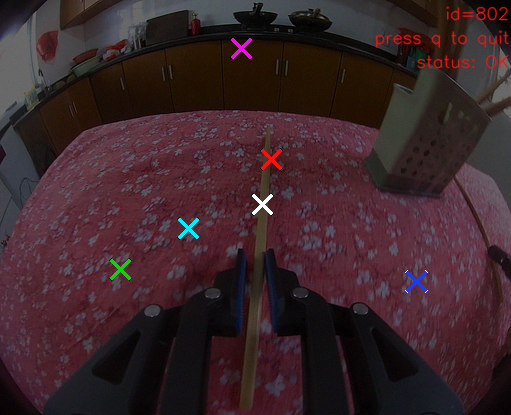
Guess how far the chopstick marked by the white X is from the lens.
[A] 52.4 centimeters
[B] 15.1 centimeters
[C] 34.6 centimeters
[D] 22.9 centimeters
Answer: B
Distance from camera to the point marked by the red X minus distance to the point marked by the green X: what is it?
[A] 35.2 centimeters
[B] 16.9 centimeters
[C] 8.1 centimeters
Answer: C
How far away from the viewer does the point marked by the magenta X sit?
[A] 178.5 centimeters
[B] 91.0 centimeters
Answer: B
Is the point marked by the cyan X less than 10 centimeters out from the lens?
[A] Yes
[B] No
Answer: B
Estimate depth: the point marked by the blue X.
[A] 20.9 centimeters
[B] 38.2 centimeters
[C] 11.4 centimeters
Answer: C
